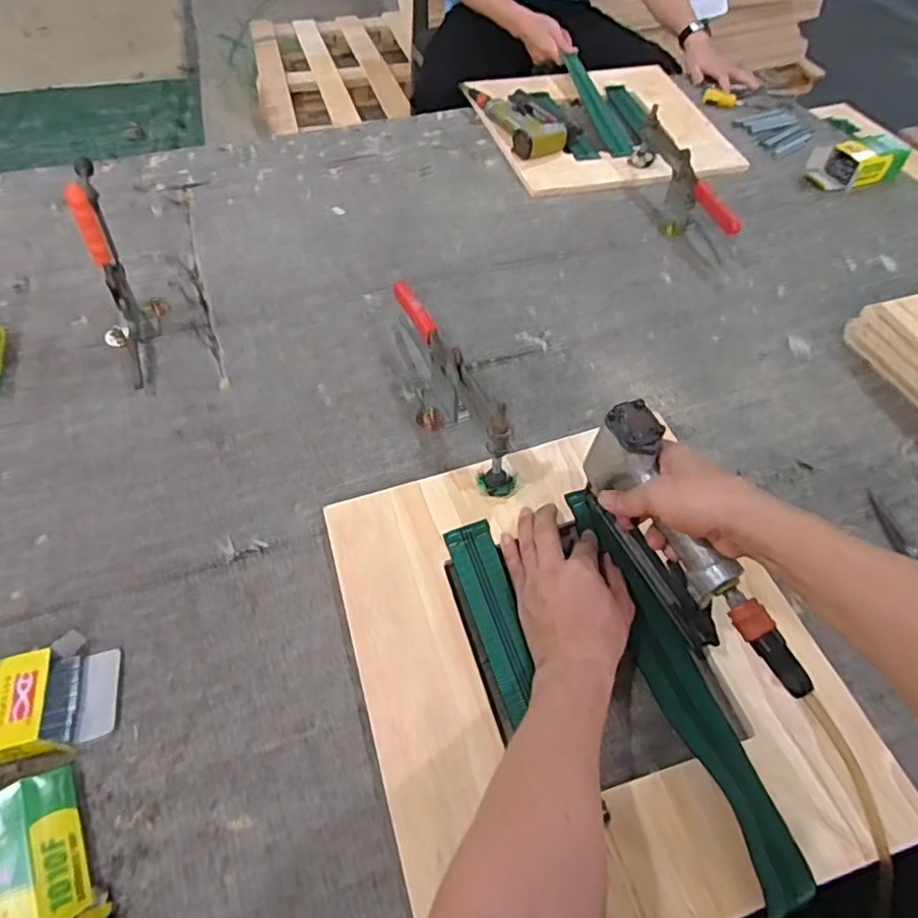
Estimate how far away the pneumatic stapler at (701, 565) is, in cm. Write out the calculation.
Edge pixels: (626, 401), (799, 700)
Physical size ≈ 30.6 cm
Size in the image = √((799 − 626)² + (700 − 401)²) = 345 px
Focal length ≈ 610 px
Depth = focal length × physical size ÷ size in the image = 610 × 30.6 ÷ 345 = 54.1 cm
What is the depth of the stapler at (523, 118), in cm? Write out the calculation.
Edge pixels: (466, 84), (559, 152)
Physical size ≈ 21.8 cm
Size in the image = √((559 − 466)² + (152 − 84)²) = 115 px
Depth = focal length × physical size ÷ size in the image = 610 × 21.8 ÷ 115 = 115.6 cm
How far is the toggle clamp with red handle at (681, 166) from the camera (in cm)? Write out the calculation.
Edge pixels: (646, 114), (736, 236)
Physical size ≈ 24.5 cm
Size in the image = √((736 − 646)² + (236 − 114)²) = 152 px
Depth = focal length × physical size ÷ size in the image = 610 × 24.5 ÷ 152 = 98.3 cm
